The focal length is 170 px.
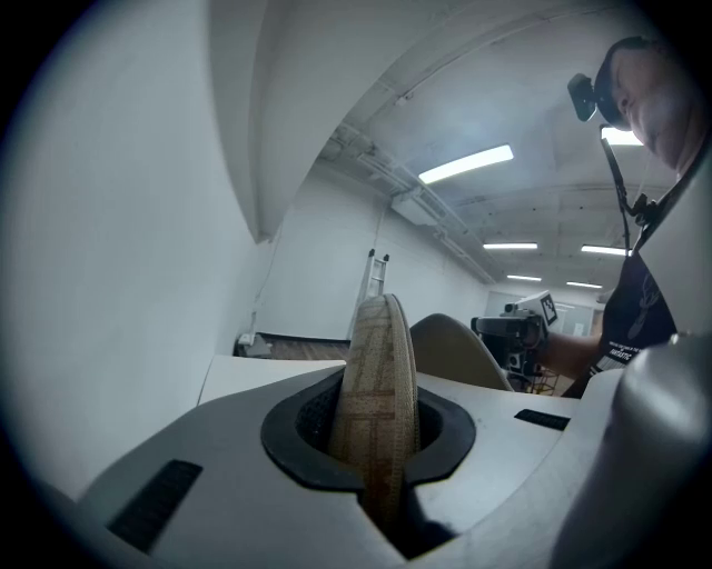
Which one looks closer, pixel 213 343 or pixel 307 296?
pixel 213 343

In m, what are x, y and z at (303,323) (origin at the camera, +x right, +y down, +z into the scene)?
(-1.032, 0.741, 2.914)

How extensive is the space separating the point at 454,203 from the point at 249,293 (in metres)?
4.30

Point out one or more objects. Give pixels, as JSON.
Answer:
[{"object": "case", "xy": [378, 368]}]

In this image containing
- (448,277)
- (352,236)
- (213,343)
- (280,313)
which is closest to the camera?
(213,343)

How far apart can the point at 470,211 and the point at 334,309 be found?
383.6cm

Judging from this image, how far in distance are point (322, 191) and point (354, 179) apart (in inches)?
31.19

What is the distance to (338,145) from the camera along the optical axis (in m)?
2.22

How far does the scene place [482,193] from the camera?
2699 millimetres

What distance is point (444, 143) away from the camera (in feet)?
6.13

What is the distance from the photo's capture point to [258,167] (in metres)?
0.52

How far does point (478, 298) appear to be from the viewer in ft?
20.29

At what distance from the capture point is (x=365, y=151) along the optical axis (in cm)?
202.6

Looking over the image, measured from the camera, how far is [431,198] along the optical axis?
115.36 inches

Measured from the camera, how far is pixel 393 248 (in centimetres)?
376.2

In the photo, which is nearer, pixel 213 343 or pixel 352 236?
pixel 213 343

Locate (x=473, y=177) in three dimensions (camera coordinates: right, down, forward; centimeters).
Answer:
(204.3, -191.9, 239.2)

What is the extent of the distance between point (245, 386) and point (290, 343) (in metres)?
2.45
